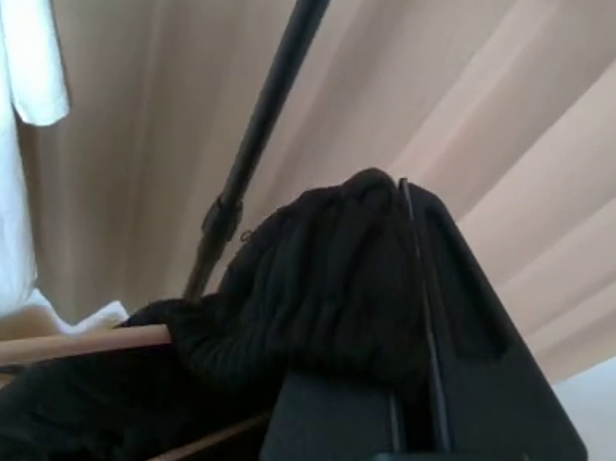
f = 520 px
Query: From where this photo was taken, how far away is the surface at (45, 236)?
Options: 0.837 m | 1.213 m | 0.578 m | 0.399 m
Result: 0.837 m
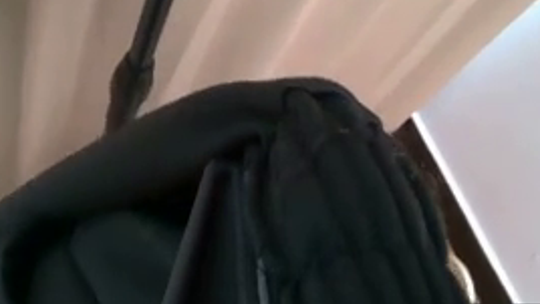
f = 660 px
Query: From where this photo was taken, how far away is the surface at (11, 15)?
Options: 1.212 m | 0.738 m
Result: 0.738 m
